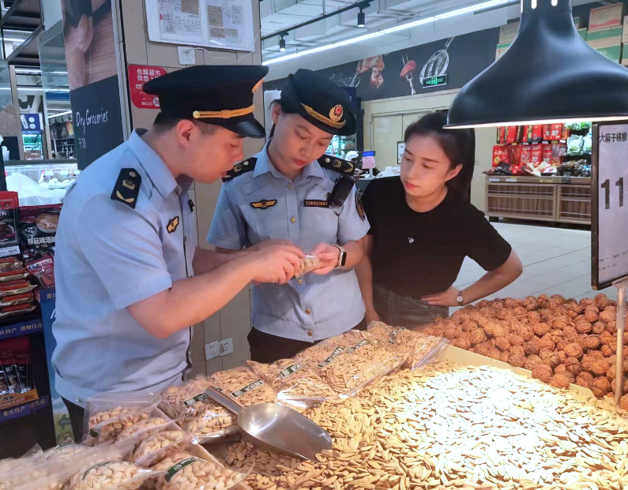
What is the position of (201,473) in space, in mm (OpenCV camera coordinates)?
(-214, 434, 921)

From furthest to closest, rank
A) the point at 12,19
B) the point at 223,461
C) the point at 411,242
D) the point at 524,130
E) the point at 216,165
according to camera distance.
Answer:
the point at 524,130 → the point at 12,19 → the point at 411,242 → the point at 216,165 → the point at 223,461

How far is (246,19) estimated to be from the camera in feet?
9.30

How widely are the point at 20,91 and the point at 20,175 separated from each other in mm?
6235

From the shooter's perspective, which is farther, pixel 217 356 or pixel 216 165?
pixel 217 356

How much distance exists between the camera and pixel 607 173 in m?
1.17

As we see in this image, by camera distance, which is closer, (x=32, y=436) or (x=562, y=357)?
(x=562, y=357)

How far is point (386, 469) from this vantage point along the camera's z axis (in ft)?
3.41

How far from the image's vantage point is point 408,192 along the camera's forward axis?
6.52 ft

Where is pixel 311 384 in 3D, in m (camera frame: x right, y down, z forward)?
(-0.01, 0.37, 1.29)

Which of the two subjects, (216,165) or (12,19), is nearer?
(216,165)

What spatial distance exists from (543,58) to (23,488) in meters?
1.50

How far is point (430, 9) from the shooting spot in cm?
1001

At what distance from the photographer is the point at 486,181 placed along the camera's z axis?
10156 mm

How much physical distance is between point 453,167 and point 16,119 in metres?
4.20

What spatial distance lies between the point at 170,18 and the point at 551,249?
6515 mm

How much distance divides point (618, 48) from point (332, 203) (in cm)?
907

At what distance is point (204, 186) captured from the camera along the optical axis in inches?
111

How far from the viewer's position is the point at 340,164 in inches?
78.7

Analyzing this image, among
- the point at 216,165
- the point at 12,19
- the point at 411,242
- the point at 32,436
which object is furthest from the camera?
the point at 12,19

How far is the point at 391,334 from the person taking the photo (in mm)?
1655

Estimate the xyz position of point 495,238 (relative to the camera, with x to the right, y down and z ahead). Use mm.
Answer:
(764, -27, 2043)

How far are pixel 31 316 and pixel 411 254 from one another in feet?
6.16
